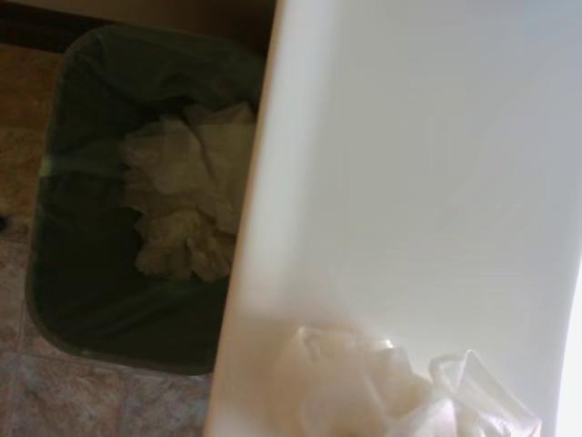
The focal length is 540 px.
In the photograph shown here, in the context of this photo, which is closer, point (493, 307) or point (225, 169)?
point (493, 307)

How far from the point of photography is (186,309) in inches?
29.98

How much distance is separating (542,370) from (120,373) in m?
0.98

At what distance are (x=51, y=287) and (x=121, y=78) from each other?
27.0 centimetres

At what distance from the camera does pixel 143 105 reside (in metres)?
0.77

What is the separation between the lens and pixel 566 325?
170 millimetres

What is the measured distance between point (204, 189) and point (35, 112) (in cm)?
42.7

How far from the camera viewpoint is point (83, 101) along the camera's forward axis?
2.174 ft

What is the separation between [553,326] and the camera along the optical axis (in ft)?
0.56

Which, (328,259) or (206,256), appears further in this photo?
(206,256)

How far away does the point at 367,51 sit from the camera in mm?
165

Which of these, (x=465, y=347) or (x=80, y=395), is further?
(x=80, y=395)

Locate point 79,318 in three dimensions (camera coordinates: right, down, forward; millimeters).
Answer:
(-266, 117, 667)

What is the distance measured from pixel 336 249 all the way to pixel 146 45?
55.7 centimetres

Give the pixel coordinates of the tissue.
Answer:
[364,391]

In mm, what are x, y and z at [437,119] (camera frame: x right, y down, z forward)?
(43, -31, 167)

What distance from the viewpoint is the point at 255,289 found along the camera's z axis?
165 millimetres

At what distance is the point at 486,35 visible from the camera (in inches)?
6.57
